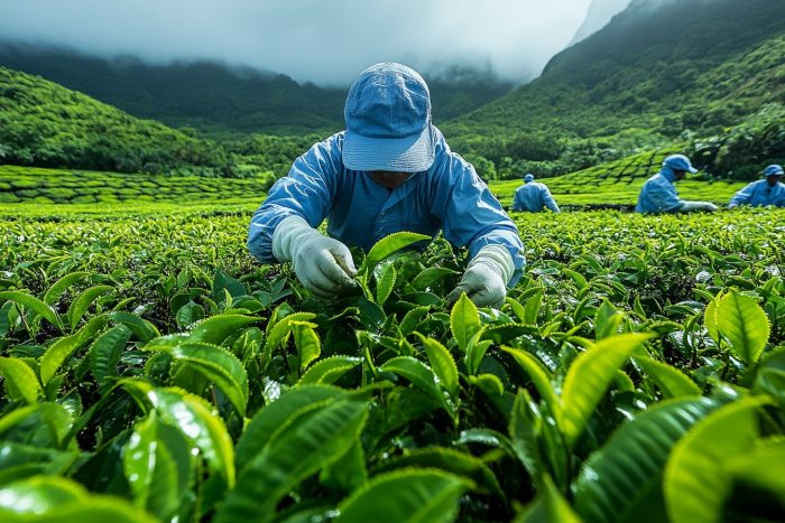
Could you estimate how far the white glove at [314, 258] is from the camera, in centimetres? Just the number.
81.1
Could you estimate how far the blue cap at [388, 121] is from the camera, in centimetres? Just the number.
106.4
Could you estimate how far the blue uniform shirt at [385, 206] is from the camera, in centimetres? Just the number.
122.4
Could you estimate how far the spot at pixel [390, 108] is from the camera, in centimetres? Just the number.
106.0
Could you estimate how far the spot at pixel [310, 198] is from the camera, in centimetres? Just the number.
114.3
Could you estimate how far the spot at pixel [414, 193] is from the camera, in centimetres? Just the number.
125.3
